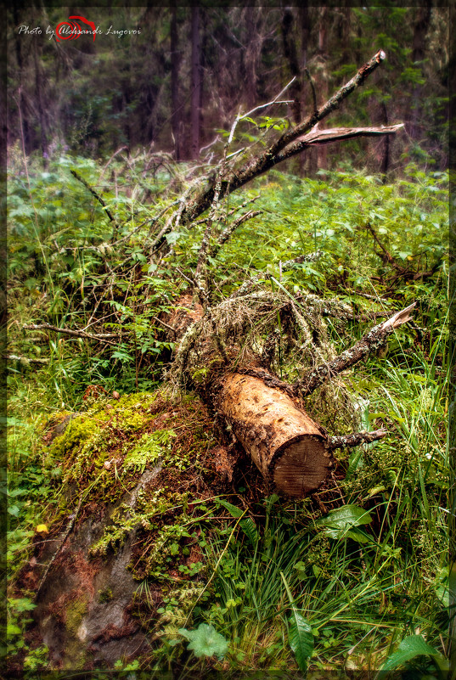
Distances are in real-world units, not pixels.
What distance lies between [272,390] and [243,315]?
41cm

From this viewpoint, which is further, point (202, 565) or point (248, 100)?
point (248, 100)

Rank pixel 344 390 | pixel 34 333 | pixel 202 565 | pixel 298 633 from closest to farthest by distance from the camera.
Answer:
pixel 298 633 < pixel 202 565 < pixel 344 390 < pixel 34 333

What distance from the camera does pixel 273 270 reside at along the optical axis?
204 centimetres

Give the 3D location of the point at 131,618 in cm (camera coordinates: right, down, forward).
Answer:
(-33, 96, 128)

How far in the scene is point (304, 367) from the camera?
173 centimetres

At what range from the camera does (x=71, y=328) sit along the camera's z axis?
268 cm

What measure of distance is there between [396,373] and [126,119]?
792 cm

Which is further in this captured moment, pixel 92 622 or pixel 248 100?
pixel 248 100

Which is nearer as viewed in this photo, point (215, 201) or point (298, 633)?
point (298, 633)

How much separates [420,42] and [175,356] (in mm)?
7193

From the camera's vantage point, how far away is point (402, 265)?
3191 mm

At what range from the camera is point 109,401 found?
2.10 metres

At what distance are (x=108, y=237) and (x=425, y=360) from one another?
2.47m

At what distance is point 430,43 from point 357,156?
1853mm

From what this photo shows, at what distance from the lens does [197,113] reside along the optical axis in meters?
7.07

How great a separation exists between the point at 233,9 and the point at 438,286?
6588 mm

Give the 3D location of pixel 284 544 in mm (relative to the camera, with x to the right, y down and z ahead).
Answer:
(220, 792, 1429)

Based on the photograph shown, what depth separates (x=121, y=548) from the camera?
4.60ft

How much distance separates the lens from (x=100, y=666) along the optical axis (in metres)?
1.20

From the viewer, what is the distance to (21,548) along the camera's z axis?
1496 mm

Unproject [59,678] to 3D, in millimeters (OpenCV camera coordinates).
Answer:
(-531, 1071, 1166)

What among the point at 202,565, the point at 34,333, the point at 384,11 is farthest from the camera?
the point at 384,11
